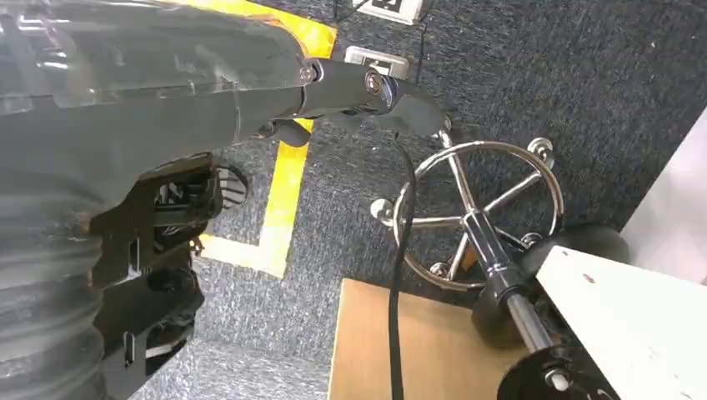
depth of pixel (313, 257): 815 millimeters
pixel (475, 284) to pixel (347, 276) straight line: 280 millimeters
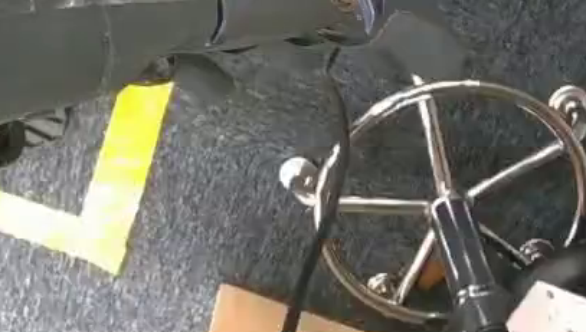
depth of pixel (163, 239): 818 millimeters
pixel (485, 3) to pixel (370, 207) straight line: 263 millimeters
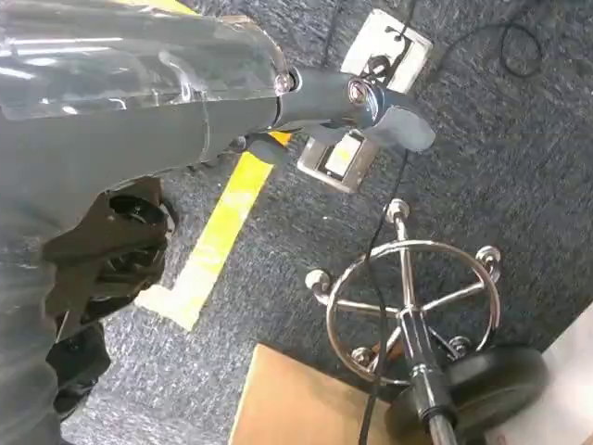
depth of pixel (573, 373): 730 millimeters
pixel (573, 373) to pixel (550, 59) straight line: 587 millimeters
